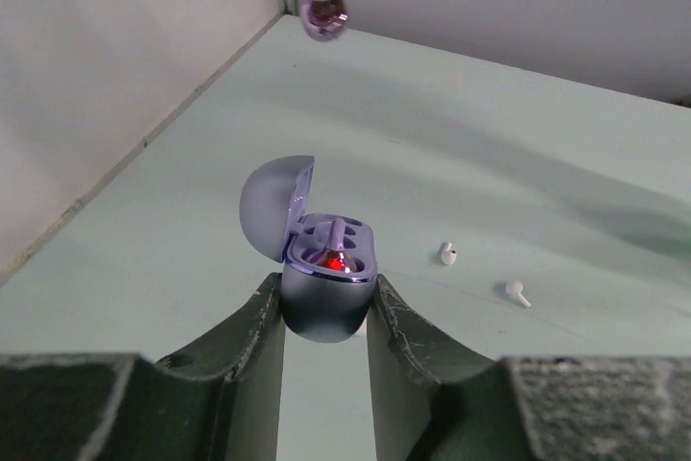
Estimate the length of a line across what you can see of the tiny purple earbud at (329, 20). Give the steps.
Actual size ≈ 1.7 cm
Endpoints: (301, 20), (347, 20)
Size in pixels = 347 - 301 = 46 px
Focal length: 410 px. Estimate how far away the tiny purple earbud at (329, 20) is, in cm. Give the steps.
Depth = focal length * actual size / size in pixels = 410 * 1.7 / 46 = 15.2 cm
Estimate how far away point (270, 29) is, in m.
0.762
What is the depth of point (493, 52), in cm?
72.3
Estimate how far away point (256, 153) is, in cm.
57.3
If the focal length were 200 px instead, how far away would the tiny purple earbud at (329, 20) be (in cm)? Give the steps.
Depth = focal length * actual size / size in pixels = 200 * 1.7 / 46 = 7.4 cm
